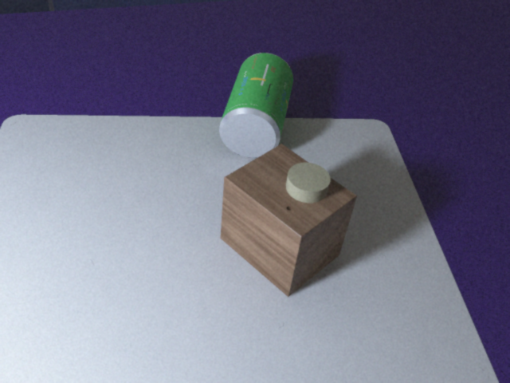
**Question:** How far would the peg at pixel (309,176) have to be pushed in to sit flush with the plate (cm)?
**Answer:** 1.3 cm

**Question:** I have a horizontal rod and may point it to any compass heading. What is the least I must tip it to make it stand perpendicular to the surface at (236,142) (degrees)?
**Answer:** 0°

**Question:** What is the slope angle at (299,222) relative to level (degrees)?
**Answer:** 0°

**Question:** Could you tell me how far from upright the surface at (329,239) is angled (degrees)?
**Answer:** 0°

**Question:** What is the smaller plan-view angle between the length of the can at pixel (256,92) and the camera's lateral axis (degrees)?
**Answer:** 80°

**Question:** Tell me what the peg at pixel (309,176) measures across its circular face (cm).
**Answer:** 3.6 cm

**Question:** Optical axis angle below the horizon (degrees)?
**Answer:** 44°

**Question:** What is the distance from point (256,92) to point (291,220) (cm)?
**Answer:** 19.8 cm

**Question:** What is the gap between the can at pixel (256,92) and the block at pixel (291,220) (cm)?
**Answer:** 6.1 cm

